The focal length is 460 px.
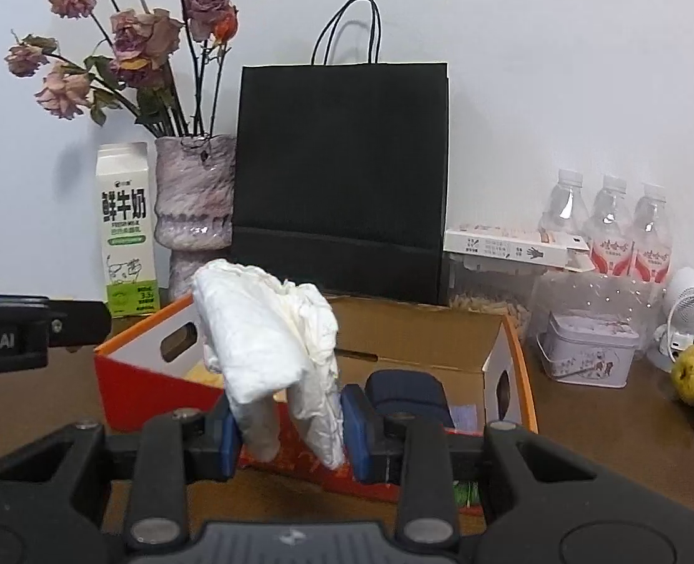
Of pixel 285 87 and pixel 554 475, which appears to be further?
pixel 285 87

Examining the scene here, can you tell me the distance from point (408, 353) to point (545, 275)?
19.6cm

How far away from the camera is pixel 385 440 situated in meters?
0.098

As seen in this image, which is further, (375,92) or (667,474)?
(375,92)

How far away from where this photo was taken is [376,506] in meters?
0.292

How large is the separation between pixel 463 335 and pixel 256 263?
0.263m

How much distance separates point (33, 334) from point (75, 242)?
80.2 cm

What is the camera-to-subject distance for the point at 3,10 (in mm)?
690

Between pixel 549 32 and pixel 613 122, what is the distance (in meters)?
0.141

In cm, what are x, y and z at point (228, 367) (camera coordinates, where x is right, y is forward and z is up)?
(-2.9, 11.2, -2.1)

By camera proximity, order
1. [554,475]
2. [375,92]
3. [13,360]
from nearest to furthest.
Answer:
[554,475] < [13,360] < [375,92]

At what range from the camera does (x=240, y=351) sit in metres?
0.114

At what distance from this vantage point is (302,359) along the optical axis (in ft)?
0.384

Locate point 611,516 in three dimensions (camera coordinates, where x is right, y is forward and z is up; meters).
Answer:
(0.041, 0.055, -0.034)

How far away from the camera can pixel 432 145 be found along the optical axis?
1.538 ft

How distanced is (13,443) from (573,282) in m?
0.619

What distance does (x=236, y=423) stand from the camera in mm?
109

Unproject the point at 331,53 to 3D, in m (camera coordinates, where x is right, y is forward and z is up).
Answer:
(-0.015, 0.584, 0.314)

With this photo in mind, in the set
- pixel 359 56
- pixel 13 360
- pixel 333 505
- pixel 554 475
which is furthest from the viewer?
pixel 359 56

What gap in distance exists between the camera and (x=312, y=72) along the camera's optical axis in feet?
1.632

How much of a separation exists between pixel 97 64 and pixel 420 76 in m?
0.427

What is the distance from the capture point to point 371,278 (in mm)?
530

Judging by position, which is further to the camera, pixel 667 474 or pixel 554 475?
pixel 667 474
